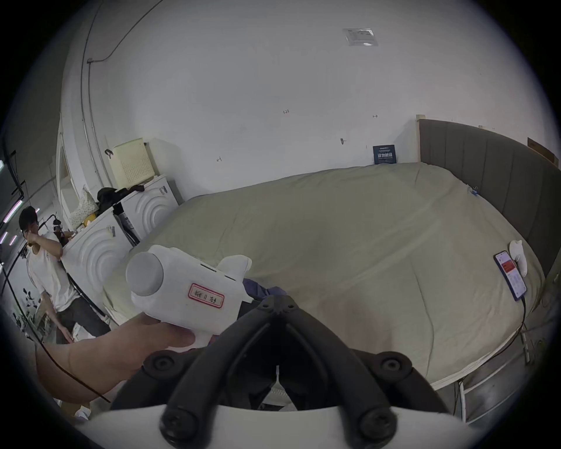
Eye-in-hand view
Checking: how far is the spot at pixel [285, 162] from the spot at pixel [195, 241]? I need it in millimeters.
852 millimeters

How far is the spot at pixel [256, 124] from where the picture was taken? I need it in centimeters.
106.7 centimeters

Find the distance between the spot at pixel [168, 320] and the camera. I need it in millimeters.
115 millimeters

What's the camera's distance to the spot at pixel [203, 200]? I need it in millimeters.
1259 millimeters

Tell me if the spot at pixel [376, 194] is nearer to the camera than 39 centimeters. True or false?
false

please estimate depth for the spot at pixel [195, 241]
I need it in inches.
26.6 inches

